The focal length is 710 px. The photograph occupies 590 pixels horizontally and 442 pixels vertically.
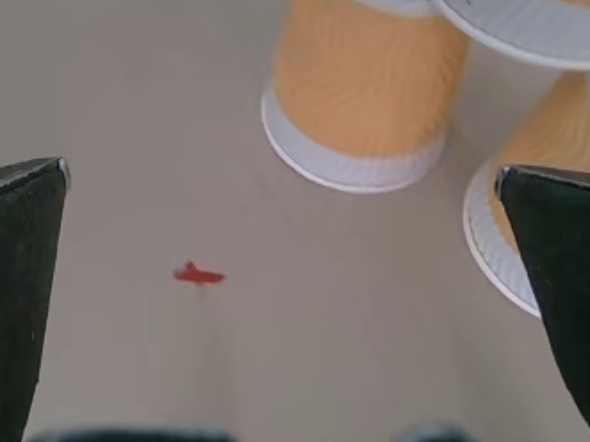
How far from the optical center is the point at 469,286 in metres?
0.252

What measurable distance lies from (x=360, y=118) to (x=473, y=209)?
60 millimetres

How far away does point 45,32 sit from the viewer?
0.288m

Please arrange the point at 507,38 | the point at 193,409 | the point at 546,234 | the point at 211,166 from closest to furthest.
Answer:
the point at 546,234, the point at 507,38, the point at 193,409, the point at 211,166

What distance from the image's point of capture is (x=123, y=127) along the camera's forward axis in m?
0.268

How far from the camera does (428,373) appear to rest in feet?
0.772

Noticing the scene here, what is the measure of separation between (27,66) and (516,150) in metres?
0.190

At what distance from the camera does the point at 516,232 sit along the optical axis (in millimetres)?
103

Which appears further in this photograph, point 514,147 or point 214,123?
point 214,123

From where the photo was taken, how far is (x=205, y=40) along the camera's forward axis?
29.5 centimetres

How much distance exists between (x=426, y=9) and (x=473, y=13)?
0.015 meters

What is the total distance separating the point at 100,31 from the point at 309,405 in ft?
0.576

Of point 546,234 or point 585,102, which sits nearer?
point 546,234

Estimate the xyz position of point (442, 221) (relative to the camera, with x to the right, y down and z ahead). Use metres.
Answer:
(0.053, 0.000, 0.264)

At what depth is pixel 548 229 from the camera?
94mm

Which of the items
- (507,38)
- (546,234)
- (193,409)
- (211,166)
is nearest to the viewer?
(546,234)

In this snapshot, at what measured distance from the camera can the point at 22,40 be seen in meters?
0.285

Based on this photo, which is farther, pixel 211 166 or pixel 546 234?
pixel 211 166

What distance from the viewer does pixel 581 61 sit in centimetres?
18.7

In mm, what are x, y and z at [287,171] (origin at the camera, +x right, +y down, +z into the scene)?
(-3, -19, 267)

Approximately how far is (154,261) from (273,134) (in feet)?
0.210

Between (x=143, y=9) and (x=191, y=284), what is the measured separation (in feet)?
0.433

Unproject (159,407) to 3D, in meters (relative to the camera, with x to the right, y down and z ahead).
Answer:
(-0.042, 0.056, 0.220)
